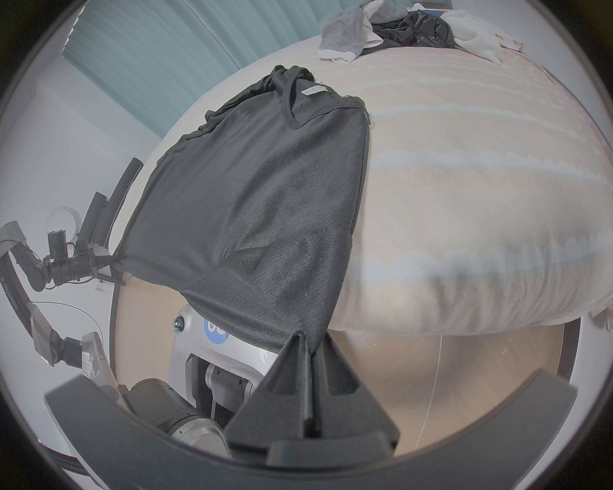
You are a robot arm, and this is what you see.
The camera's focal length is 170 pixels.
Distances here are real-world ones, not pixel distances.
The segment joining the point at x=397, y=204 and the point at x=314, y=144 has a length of 86 millimetres.
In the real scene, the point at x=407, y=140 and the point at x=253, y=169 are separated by 140 millimetres, point to point.
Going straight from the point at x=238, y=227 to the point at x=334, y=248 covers 91 millimetres.
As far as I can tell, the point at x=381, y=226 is 94 millimetres from the camera.
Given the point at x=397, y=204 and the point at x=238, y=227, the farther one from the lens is the point at x=238, y=227.
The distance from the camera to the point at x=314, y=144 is 128 millimetres.
